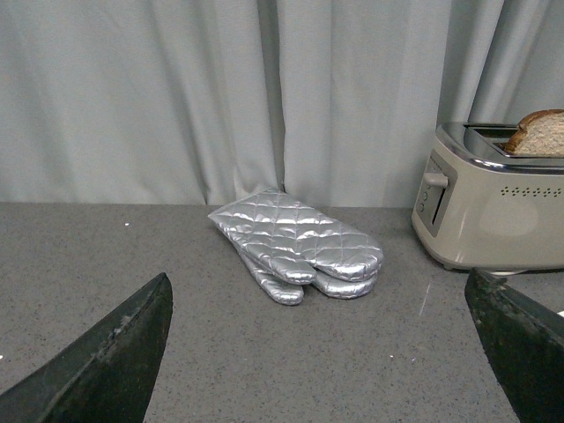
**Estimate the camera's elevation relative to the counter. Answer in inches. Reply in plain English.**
The camera is 13.7 inches above the counter.

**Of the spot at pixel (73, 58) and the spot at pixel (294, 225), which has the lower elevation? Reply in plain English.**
Of the spot at pixel (73, 58) and the spot at pixel (294, 225), the spot at pixel (294, 225) is lower.

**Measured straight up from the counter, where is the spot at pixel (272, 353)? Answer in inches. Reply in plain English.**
The spot at pixel (272, 353) is 0.0 inches above the counter.

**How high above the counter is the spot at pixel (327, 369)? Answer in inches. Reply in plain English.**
The spot at pixel (327, 369) is 0.0 inches above the counter.

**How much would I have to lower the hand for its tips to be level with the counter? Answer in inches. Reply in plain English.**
To bring its tips level with the counter, the hand must descend 11.0 inches.

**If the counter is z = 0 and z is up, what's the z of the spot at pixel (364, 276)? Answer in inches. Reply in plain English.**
Measured up from the counter, the spot at pixel (364, 276) is at 1.3 inches.

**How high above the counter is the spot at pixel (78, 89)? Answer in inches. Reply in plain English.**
Measured up from the counter, the spot at pixel (78, 89) is at 8.7 inches.

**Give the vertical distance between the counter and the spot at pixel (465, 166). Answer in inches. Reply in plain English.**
Measured up from the counter, the spot at pixel (465, 166) is at 6.8 inches.

